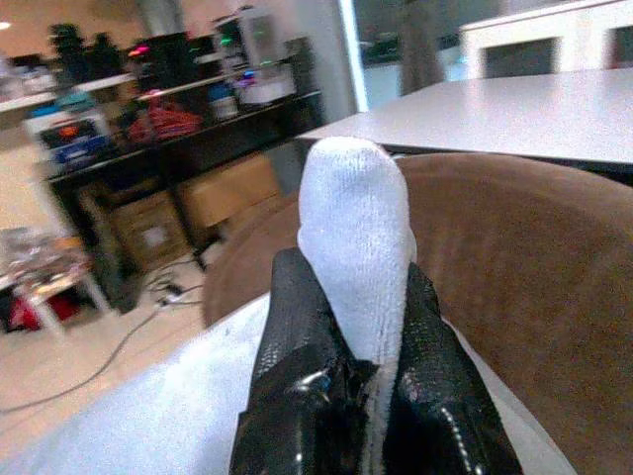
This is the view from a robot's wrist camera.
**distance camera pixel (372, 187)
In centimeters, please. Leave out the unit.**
6.4

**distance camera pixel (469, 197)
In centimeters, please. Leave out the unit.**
61.5

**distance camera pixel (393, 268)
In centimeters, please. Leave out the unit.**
6.2

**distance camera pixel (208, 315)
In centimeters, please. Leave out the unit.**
78.9

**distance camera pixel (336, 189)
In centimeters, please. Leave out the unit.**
6.6

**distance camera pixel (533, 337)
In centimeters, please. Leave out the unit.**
50.6

